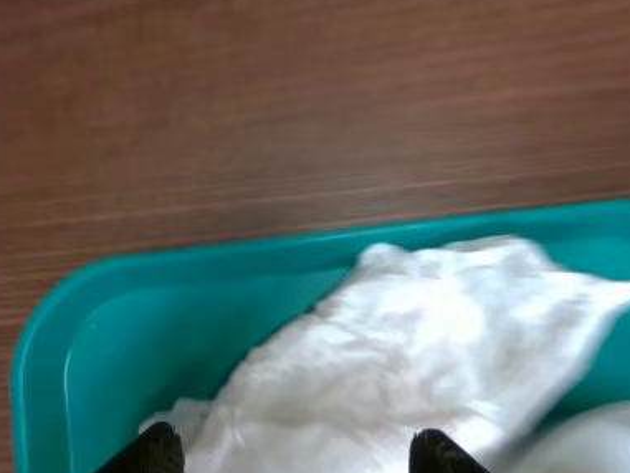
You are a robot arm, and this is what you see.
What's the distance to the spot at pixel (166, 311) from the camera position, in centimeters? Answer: 22.8 centimeters
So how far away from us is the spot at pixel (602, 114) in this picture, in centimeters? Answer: 26.2 centimeters
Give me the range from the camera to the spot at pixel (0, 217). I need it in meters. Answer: 0.233 meters
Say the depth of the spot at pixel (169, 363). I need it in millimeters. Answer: 225 millimeters
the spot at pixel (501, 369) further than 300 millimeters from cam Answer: No
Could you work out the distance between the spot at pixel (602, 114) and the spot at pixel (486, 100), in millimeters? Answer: 57 millimeters
